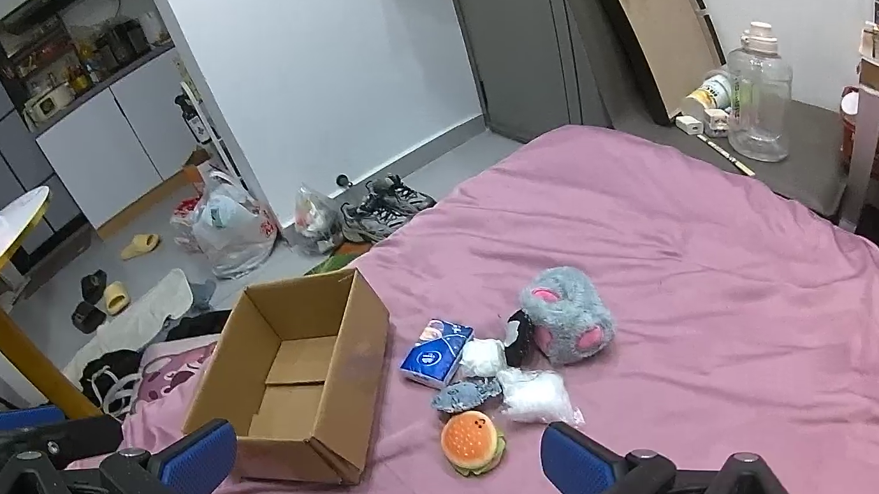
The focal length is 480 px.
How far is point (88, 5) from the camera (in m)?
1.957
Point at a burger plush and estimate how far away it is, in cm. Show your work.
Pixel: (472, 442)
Opposite edges: (449, 463), (494, 424)
Size in pixels = √((494 − 449)² + (463 − 424)²) = 60 px
True size ≈ 5.1 cm
Depth = focal length × true size ÷ size in pixels = 480 × 5.1 ÷ 60 = 40.8 cm
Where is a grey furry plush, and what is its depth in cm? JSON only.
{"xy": [568, 324], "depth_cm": 40.1}
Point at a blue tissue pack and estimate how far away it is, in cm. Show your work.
Pixel: (435, 350)
Opposite edges: (420, 383), (451, 322)
Size in pixels = √((451 − 420)² + (383 − 322)²) = 68 px
True size ≈ 7.3 cm
Depth = focal length × true size ÷ size in pixels = 480 × 7.3 ÷ 68 = 51.5 cm
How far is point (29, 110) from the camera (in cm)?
184.3
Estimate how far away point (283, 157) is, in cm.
147.0
